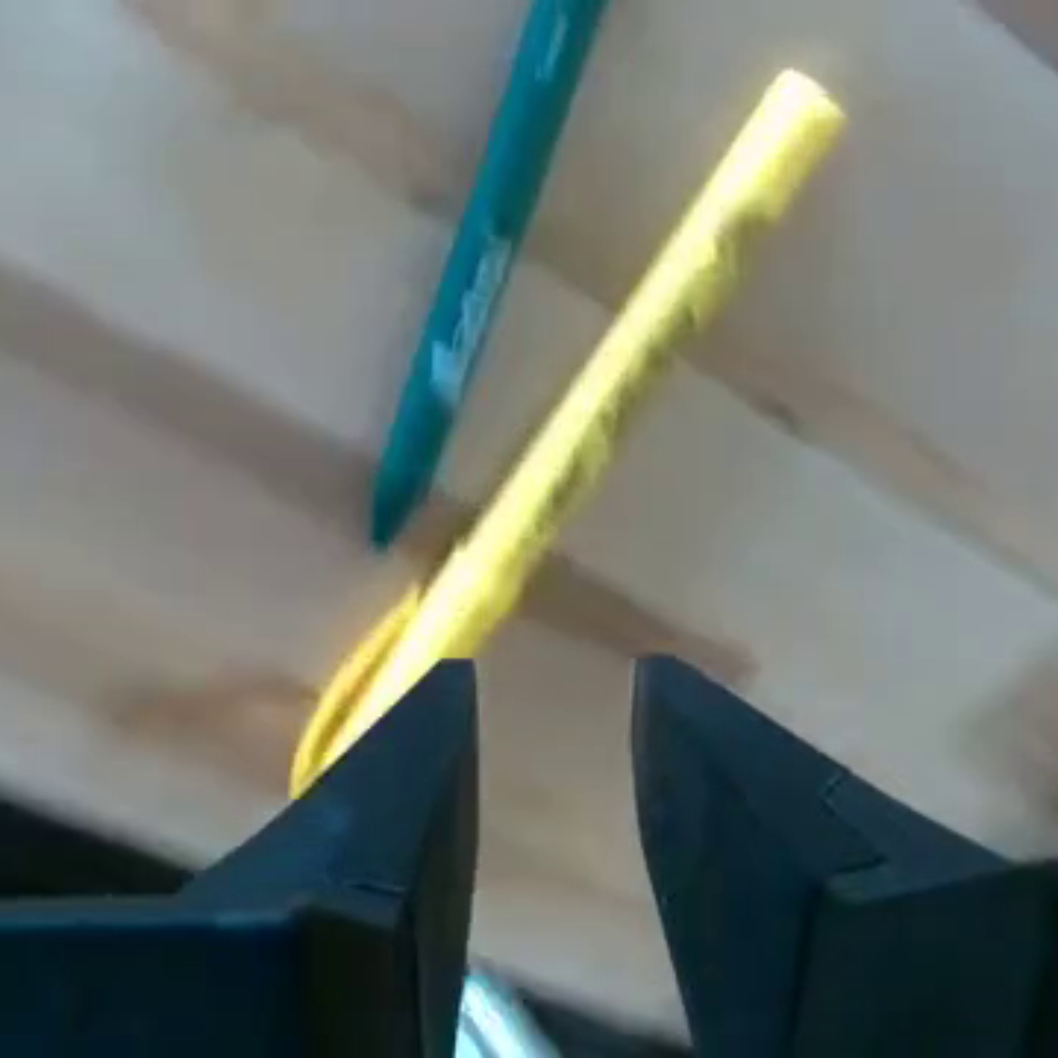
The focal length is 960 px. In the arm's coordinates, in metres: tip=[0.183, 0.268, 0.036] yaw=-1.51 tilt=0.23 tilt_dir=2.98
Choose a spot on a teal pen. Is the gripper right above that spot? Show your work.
Teal pen: at (521, 133)
Going straight down, the gripper lands at: (544, 489)
Gap right in the image ≈ -0.006 m
Gap up in the image ≈ 0.051 m
Image right, in the arm's axes = (cos(yaw), sin(yaw)) = (cos(-1.51), sin(-1.51)) = (0.061, -0.998)
Image up, in the arm's axes = (-sin(yaw), cos(yaw)) = (0.998, 0.061)
Move = gap right * image right + gap up * image up = -0.006 * (0.061, -0.998) + 0.051 * (0.998, 0.061) = (0.051, 0.009) m
Goal = tip + move = (0.183, 0.268) + (0.051, 0.009) = (0.234, 0.277) m
Distance to move = sqrt(0.051^2 + 0.009^2) = 0.052 m
Lined up (within 0.02 m)? 0.052 >= 0.02, so no
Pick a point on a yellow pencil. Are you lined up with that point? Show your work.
Yellow pencil: at (436, 627)
Going straight down, the gripper lands at: (544, 489)
Gap right in the image ≈ -0.016 m
Gap up in the image ≈ -0.024 m
Image right, in the arm's axes = (cos(yaw), sin(yaw)) = (cos(-1.51), sin(-1.51)) = (0.061, -0.998)
Image up, in the arm's axes = (-sin(yaw), cos(yaw)) = (0.998, 0.061)
Move = gap right * image right + gap up * image up = -0.016 * (0.061, -0.998) + (-0.024) * (0.998, 0.061) = (-0.025, 0.015) m
Goal = tip + move = (0.183, 0.268) + (-0.025, 0.015) = (0.158, 0.283) m
Distance to move = sqrt((-0.025)^2 + 0.015^2) = 0.029 m
Lined up (within 0.02 m)? 0.029 >= 0.02, so no
